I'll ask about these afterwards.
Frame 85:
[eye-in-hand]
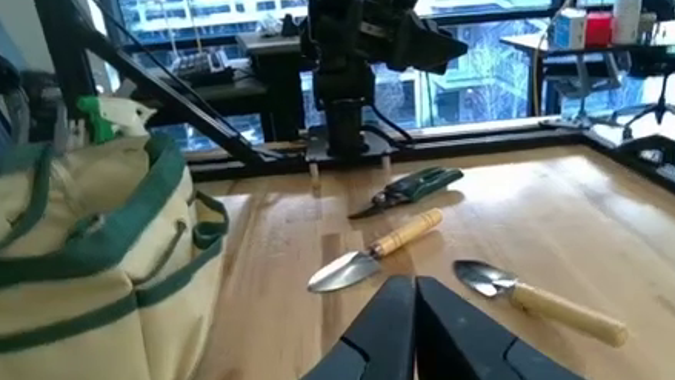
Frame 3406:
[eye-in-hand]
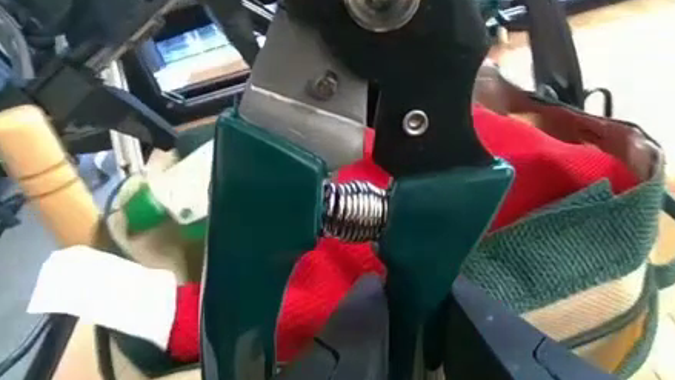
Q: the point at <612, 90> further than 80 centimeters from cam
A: no
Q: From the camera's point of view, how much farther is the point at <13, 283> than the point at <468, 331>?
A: 210.2 centimeters
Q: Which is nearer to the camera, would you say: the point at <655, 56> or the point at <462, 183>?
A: the point at <462, 183>
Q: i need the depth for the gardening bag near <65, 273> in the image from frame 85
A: 24.1 centimeters
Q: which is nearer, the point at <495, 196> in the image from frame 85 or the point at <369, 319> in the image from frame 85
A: the point at <369, 319> in the image from frame 85
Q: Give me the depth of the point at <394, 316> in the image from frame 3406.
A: 9.3 centimeters
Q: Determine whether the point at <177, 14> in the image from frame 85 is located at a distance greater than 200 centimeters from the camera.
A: yes
